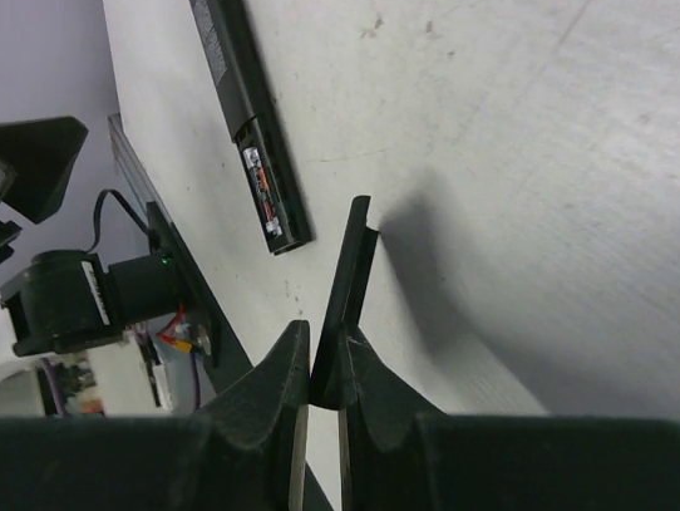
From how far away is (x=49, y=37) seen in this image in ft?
1.85

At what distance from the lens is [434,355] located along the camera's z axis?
171 millimetres

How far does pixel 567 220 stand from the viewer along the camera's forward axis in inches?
4.49

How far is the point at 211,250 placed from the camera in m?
0.40

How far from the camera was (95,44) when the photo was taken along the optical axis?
1.945ft

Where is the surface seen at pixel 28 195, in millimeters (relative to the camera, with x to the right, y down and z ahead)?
(-182, -35, 285)

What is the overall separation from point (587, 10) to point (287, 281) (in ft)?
0.65

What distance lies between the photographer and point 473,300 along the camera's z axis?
14.8cm

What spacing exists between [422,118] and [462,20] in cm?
2.9

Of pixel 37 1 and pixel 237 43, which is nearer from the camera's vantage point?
pixel 237 43

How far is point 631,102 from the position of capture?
9.6cm

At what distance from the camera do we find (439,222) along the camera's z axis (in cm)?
15.3

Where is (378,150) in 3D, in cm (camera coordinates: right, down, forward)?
(1.3, -3.6, 17.1)

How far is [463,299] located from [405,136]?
0.05 m

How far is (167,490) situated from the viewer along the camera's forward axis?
0.101 ft

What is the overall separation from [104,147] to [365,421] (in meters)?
0.71

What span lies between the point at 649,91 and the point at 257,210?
185 millimetres

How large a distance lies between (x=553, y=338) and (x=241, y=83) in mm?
173

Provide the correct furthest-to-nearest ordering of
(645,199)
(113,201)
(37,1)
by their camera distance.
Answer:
(113,201)
(37,1)
(645,199)

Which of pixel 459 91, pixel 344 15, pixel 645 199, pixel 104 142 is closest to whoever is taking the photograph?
pixel 645 199

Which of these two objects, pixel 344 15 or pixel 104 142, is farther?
pixel 104 142

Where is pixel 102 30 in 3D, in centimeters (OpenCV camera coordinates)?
(-28.3, -26.7, 58.6)

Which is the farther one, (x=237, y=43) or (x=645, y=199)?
(x=237, y=43)
